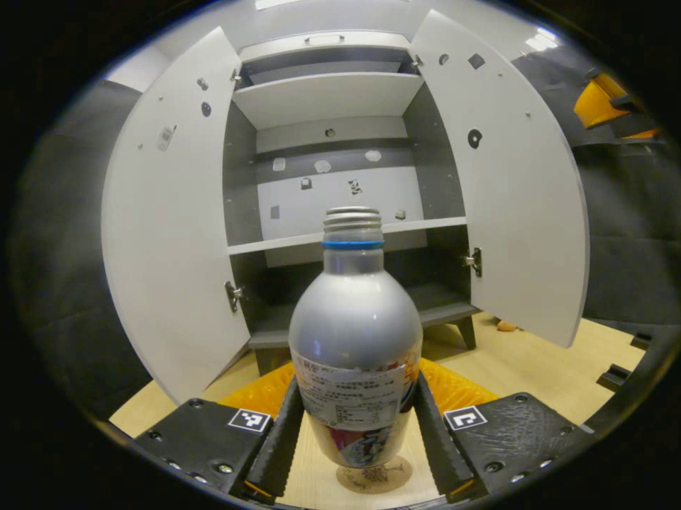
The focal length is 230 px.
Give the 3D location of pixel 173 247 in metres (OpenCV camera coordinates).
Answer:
(-0.207, -0.011, 0.224)

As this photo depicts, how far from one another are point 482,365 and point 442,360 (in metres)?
0.086

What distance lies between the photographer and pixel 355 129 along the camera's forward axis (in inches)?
24.12

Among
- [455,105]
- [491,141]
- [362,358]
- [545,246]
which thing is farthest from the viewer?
[455,105]

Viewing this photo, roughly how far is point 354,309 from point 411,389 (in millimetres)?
57

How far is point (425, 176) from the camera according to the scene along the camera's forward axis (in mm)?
563

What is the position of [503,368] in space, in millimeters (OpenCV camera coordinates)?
(295, 240, 287)

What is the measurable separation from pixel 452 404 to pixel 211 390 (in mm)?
501

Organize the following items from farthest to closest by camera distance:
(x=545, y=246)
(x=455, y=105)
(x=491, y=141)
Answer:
(x=455, y=105) > (x=491, y=141) > (x=545, y=246)

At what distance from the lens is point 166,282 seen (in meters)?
0.202

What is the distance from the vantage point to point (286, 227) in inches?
25.24

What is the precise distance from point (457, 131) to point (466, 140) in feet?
0.126

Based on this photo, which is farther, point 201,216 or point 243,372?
point 243,372

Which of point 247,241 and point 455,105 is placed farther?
point 247,241

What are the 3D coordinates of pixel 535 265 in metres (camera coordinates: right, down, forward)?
(0.247, 0.014, 0.209)

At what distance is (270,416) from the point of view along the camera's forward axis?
0.233 ft

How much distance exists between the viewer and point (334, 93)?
45.6 centimetres

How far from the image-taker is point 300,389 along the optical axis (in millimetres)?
94

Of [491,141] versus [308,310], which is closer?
[308,310]

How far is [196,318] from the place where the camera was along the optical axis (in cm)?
24.3

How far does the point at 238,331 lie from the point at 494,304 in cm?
42.9

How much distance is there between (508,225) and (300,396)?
334 millimetres

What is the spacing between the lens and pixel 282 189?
0.625 m
